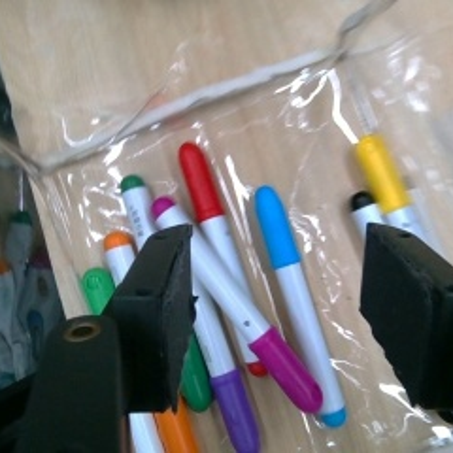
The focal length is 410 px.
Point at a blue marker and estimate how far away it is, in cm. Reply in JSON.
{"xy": [293, 287], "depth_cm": 22.5}
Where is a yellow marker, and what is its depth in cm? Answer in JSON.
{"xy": [385, 174], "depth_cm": 23.0}
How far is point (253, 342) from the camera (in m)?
0.219
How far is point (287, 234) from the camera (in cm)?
22.9
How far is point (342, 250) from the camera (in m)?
0.241
